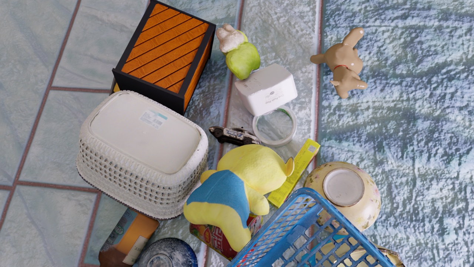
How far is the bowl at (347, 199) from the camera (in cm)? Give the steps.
Endpoints: (313, 169), (376, 218)
Actual size ≈ 14.7 cm
Size in pixels = √((376 - 313)² + (218 - 169)²) = 80 px
Focal length ≈ 340 px
Distance = focal length · actual size / size in pixels = 340 · 14.7 / 80 = 62.5 cm
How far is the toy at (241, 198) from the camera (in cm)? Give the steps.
Endpoints: (292, 157), (233, 250)
Actual size ≈ 19.3 cm
Size in pixels = √((292 - 233)² + (250 - 157)²) = 110 px
Distance = focal length · actual size / size in pixels = 340 · 19.3 / 110 = 59.7 cm
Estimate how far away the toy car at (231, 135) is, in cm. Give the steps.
Endpoints: (212, 135), (258, 138)
Actual size ≈ 9.5 cm
Size in pixels = √((258 - 212)² + (138 - 135)²) = 46 px
Distance = focal length · actual size / size in pixels = 340 · 9.5 / 46 = 70.2 cm
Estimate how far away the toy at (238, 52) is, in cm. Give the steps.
Endpoints: (218, 28), (253, 70)
Actual size ≈ 11.5 cm
Size in pixels = √((253 - 218)² + (70 - 28)²) = 55 px
Distance = focal length · actual size / size in pixels = 340 · 11.5 / 55 = 71.1 cm
